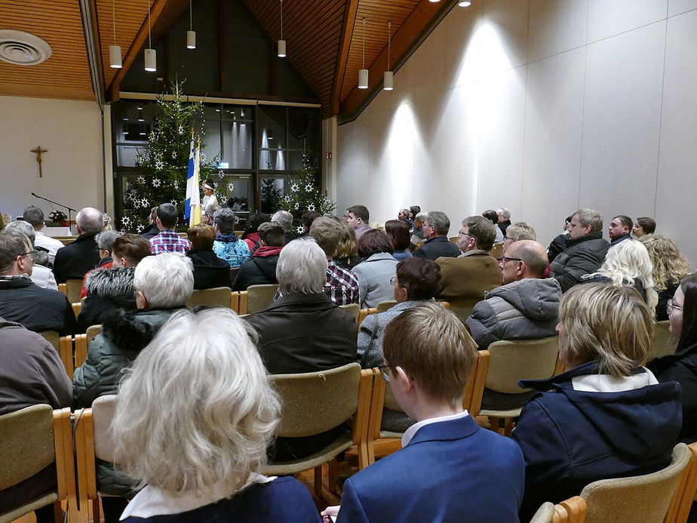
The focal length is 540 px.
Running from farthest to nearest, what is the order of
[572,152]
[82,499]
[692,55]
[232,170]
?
[232,170] → [572,152] → [692,55] → [82,499]

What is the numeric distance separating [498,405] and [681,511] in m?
1.27

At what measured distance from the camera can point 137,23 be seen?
32.1 feet

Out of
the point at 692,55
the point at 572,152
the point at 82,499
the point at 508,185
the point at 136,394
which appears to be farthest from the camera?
the point at 508,185

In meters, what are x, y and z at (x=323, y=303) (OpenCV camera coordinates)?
(-0.12, 0.20, 2.54)

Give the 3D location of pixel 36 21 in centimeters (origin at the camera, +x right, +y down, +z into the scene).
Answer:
(-497, -382, 854)

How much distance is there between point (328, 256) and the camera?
4277mm

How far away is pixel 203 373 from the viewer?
3.37 feet

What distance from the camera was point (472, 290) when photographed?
3.88 m

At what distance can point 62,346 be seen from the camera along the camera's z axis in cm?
285

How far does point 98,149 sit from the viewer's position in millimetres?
12797

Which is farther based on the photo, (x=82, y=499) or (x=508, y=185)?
(x=508, y=185)

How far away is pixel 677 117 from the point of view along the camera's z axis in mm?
6156

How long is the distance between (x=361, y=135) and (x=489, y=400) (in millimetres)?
11783

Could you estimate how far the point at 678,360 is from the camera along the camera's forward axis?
204cm

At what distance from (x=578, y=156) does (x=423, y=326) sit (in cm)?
713

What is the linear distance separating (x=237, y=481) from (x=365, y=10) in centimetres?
1138

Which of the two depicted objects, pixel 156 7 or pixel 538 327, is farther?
pixel 156 7

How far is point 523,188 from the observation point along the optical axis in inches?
345

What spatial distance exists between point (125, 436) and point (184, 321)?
0.25 metres

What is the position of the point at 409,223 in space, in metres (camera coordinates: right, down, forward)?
(1.14, -0.71, 10.04)

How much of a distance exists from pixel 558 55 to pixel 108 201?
33.6ft
